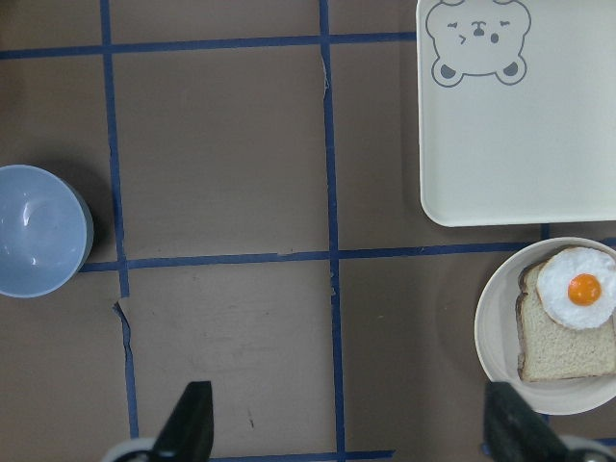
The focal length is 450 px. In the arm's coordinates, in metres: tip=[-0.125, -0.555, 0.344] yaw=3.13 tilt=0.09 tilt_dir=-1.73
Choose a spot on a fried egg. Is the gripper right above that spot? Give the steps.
Fried egg: at (576, 283)
Going straight down, the gripper lands at: (320, 275)
Offset right in the image ≈ 0.273 m
Offset up in the image ≈ -0.012 m
Image right, in the arm's axes = (cos(yaw), sin(yaw)) = (cos(3.13), sin(3.13)) = (-1.000, 0.012)
Image up, in the arm's axes = (-sin(yaw), cos(yaw)) = (-0.012, -1.000)
Move = offset right × image right + offset up × image up = 0.273 × (-1.000, 0.012) + (-0.012) × (-0.012, -1.000) = (-0.273, 0.015) m
New position = tip + move = (-0.125, -0.555) + (-0.273, 0.015) = (-0.398, -0.540) m
Length of the move = √((-0.273)² + 0.015²) = 0.273 m
Lined up (within 0.02 m)? 0.273 ≥ 0.02, so no
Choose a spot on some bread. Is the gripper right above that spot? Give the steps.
Bread: at (556, 351)
Going straight down, the gripper lands at: (320, 275)
Offset right in the image ≈ 0.258 m
Offset up in the image ≈ -0.089 m
Image right, in the arm's axes = (cos(yaw), sin(yaw)) = (cos(3.13), sin(3.13)) = (-1.000, 0.012)
Image up, in the arm's axes = (-sin(yaw), cos(yaw)) = (-0.012, -1.000)
Move = offset right × image right + offset up × image up = 0.258 × (-1.000, 0.012) + (-0.089) × (-0.012, -1.000) = (-0.257, 0.092) m
New position = tip + move = (-0.125, -0.555) + (-0.257, 0.092) = (-0.382, -0.463) m
Length of the move = √((-0.257)² + 0.092²) = 0.273 m
Lined up (within 0.02 m)? 0.273 ≥ 0.02, so no
